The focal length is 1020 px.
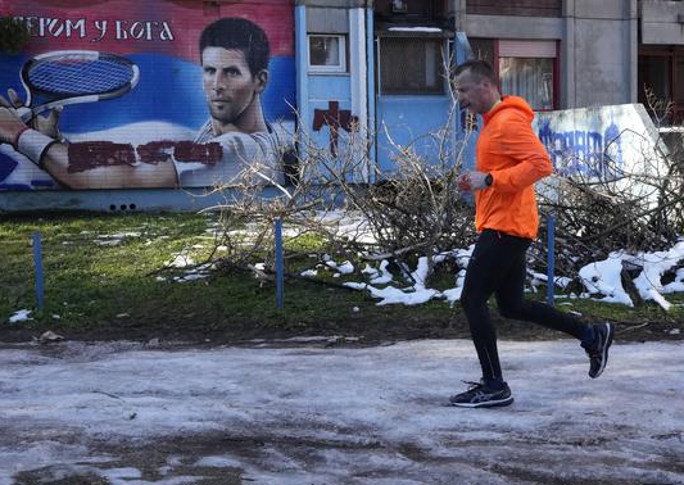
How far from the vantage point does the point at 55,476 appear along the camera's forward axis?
446cm

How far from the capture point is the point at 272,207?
35.5 feet

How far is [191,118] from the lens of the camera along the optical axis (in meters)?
20.1

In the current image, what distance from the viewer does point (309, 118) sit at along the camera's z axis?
67.8ft

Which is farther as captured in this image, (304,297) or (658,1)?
(658,1)

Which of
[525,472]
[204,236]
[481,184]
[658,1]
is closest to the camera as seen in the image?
[525,472]

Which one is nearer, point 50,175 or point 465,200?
point 465,200

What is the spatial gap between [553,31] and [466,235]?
1364 centimetres

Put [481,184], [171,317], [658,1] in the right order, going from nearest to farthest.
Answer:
[481,184] → [171,317] → [658,1]

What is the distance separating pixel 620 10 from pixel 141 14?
35.6 ft

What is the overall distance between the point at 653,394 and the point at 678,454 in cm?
126

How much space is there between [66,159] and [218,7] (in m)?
4.21

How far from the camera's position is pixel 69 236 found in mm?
15053

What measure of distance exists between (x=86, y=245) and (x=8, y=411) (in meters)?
8.16

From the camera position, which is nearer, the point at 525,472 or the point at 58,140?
the point at 525,472

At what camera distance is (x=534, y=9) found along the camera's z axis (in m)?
22.6

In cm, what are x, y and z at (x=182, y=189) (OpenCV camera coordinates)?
(-306, -102, 1973)

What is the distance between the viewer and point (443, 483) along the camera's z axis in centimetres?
431

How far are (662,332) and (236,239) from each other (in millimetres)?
4624

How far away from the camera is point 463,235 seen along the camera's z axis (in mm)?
10361

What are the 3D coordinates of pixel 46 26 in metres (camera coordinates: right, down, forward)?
(-5.49, -4.02, 19.16)

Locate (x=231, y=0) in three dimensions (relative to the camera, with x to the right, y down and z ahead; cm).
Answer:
(-216, -474, 2020)

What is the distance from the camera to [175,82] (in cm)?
1995
